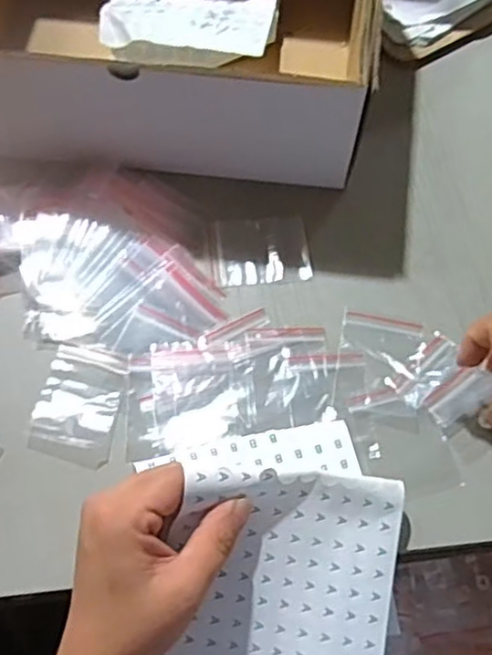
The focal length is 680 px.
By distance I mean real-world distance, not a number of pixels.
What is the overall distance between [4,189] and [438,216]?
303 millimetres

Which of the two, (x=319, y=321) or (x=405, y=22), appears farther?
(x=405, y=22)

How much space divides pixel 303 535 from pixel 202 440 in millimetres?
81

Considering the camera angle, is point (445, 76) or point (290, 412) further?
point (445, 76)

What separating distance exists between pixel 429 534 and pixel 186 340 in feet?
0.604

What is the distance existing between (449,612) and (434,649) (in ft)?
0.086

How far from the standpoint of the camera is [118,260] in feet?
1.476

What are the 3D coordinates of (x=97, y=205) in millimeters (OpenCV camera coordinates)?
(-102, -83, 462)

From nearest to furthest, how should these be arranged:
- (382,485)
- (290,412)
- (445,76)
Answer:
(382,485) → (290,412) → (445,76)

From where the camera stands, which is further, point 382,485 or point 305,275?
point 305,275

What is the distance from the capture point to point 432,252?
1.525 ft

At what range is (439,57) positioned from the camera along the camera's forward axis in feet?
1.778

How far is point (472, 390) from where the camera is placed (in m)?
0.415

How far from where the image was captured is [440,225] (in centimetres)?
47.3

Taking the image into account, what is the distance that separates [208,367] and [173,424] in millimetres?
45

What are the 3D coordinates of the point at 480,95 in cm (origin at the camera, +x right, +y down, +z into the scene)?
(17.6, -17.4, 52.6)

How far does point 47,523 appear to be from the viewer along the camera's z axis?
1.305ft

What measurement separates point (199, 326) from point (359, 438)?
12.2 centimetres

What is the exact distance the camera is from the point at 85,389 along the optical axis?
419mm

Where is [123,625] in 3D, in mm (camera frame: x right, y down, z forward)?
(-56, 138, 309)

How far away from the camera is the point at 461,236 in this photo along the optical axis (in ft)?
1.537

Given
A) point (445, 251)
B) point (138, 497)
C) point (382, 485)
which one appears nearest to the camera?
point (138, 497)

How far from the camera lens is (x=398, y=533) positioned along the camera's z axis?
1.220ft
